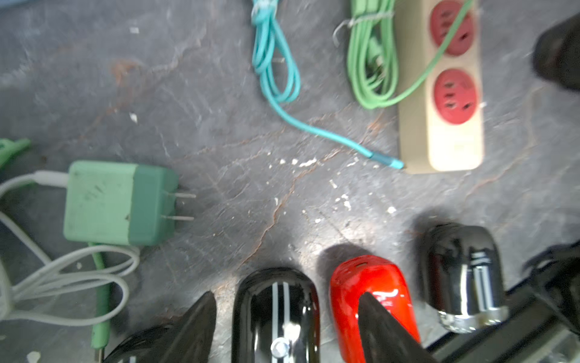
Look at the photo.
**My fingers vs the green charger at (118,202): how far apart, left to right? Give it in millimeters. Number only. Positive means right.**
-88

**how far should the hand go to the side and up or down to be in front of the black shaver at (276,315)
Give it in millimeters. Number only. Use signs: + is right and down.**
(-7, +30)

**How far do I need to slide sideways to line up with the red shaver at (370,282)? Give it in millimeters. Number only. Positive means right.**
+53

**How far above or below the gripper's pointing line does the green charger at (118,202) sit in the in-hand camera? Give it in millimeters. Number only. Count down as positive.**
-32

**With 10 mm more along my pointing direction, would I still be short of the red shaver at (370,282)? Return a boolean.**
True

**How far is the green charger at (118,202) in front of your fingers, counting only the gripper's forward direction? Give it in millimeters. Number only.**
28

**The black shaver at (276,315) — how far ahead of the fingertips along the approach axis? Give it in millimeters. Number only.**
11

